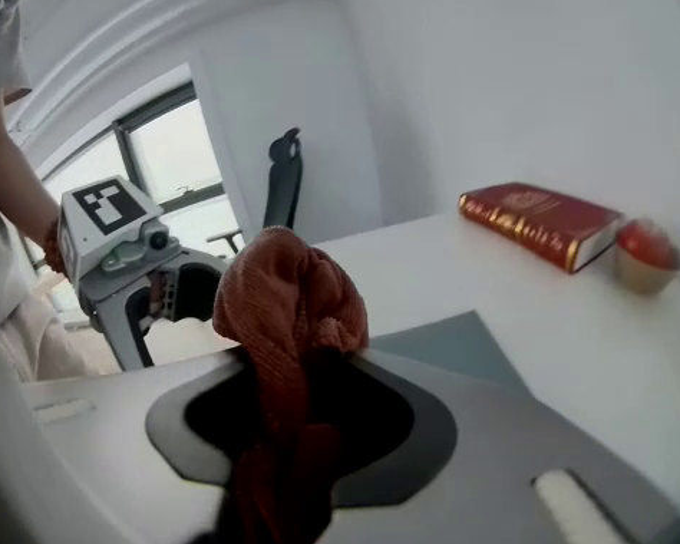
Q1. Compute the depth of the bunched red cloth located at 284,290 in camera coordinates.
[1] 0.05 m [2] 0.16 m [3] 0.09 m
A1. [3] 0.09 m

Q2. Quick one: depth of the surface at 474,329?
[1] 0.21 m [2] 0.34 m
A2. [1] 0.21 m

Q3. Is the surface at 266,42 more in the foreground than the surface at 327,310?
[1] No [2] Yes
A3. [1] No

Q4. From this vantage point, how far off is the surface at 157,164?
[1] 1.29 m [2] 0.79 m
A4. [1] 1.29 m

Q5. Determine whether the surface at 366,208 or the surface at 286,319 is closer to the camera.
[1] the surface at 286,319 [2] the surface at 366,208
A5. [1] the surface at 286,319

